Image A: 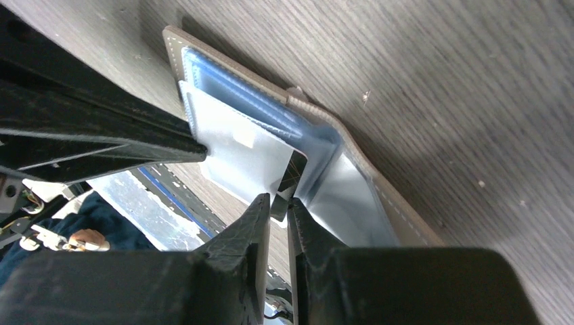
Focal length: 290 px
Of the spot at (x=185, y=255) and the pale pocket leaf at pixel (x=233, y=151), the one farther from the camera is the pale pocket leaf at pixel (x=233, y=151).
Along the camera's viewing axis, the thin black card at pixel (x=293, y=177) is 12 centimetres out.
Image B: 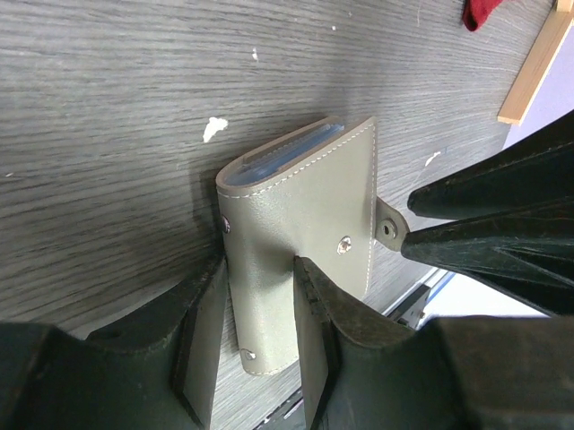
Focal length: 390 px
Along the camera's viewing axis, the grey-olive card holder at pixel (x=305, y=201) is 14 centimetres out.
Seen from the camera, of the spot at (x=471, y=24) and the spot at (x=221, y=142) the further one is the spot at (x=471, y=24).
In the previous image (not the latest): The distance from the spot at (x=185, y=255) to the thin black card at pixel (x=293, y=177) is 9 centimetres.
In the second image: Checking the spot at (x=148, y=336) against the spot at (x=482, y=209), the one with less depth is the spot at (x=148, y=336).
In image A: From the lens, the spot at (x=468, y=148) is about 8 centimetres away.
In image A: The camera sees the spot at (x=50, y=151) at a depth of 13 centimetres.
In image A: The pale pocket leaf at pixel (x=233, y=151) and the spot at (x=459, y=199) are 9 centimetres apart.
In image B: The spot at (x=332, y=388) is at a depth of 7 centimetres.
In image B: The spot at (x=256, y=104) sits 13 centimetres from the camera.
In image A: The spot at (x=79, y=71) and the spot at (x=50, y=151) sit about 4 centimetres from each other.
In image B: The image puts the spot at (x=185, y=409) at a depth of 8 centimetres.
